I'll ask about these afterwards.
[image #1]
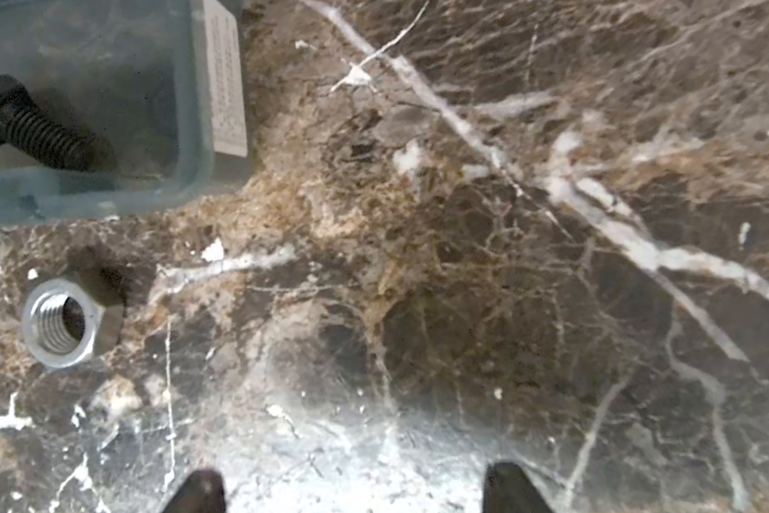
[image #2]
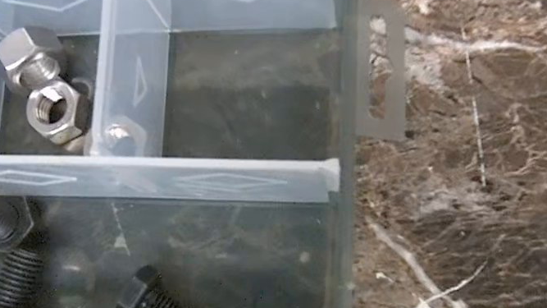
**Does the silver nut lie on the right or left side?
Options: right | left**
left

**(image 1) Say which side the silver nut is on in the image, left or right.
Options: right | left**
left

